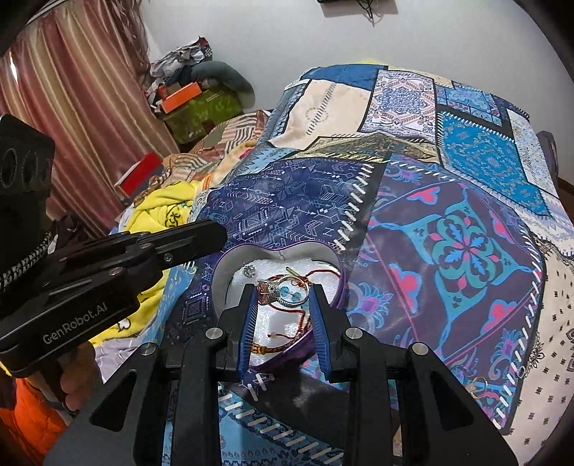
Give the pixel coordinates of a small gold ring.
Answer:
[479, 384]

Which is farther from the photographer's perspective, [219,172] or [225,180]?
[219,172]

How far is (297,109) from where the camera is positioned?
45.6 cm

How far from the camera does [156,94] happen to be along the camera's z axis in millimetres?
1251

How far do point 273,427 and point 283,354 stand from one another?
0.201ft

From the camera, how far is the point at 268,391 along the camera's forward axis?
0.420 ft

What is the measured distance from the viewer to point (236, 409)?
0.120 metres

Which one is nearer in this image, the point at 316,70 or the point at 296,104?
the point at 296,104

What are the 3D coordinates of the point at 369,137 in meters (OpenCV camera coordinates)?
(0.157, -0.176, 0.340)

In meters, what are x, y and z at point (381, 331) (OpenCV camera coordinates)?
(0.074, 0.068, 0.139)

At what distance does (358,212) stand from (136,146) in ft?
5.879

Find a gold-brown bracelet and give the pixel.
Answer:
[264,350]

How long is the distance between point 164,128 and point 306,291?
1.825 metres

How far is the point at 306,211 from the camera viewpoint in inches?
8.56

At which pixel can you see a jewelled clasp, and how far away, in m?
(274,290), 0.159 m

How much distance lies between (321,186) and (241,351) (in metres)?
0.180

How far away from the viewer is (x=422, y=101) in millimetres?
380

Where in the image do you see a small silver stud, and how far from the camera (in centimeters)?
[249, 270], 17.6 centimeters

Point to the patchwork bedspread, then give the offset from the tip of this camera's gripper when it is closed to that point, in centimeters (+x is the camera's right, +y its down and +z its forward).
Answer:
[448, 200], offset (15.6, -7.1, 3.2)

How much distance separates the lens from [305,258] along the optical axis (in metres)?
0.166

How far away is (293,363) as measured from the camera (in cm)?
13.5

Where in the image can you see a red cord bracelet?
(301, 322)
